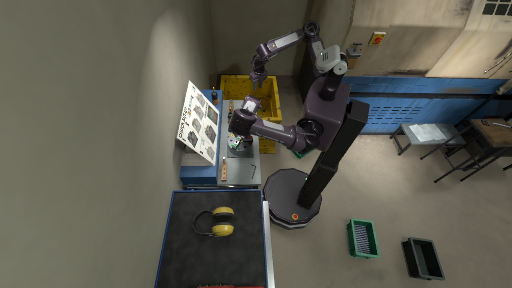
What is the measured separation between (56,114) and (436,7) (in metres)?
2.26

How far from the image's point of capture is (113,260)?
595 mm

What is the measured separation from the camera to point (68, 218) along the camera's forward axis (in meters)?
0.44

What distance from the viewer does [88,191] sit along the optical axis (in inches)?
19.61

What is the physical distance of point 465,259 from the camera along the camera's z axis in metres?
1.90

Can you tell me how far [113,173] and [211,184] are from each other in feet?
2.33

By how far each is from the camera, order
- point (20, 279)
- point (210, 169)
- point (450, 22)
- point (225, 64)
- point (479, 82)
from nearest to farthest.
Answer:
point (20, 279)
point (210, 169)
point (450, 22)
point (479, 82)
point (225, 64)

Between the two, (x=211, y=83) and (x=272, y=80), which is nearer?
(x=272, y=80)

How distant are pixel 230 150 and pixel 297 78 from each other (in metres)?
2.26

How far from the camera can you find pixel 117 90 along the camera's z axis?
61.6 centimetres

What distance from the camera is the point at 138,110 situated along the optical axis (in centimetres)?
74.2

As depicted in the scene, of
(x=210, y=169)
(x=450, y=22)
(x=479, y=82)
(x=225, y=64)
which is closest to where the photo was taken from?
(x=210, y=169)

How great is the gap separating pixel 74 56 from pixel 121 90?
18.2 cm

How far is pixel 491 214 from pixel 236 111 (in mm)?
2880

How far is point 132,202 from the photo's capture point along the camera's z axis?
2.294 feet

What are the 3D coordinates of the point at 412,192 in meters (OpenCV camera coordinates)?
(1.625, 0.504, 2.250)

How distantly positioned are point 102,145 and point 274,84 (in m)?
1.92

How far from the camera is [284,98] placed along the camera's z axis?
2.98 metres

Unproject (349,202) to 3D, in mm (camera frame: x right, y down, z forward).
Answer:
(927, 580, 2149)

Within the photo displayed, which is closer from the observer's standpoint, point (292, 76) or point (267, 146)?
point (267, 146)

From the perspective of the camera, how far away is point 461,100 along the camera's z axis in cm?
220.9

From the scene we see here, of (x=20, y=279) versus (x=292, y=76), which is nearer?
(x=20, y=279)

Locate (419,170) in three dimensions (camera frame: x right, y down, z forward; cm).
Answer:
(182.1, 29.5, 241.2)
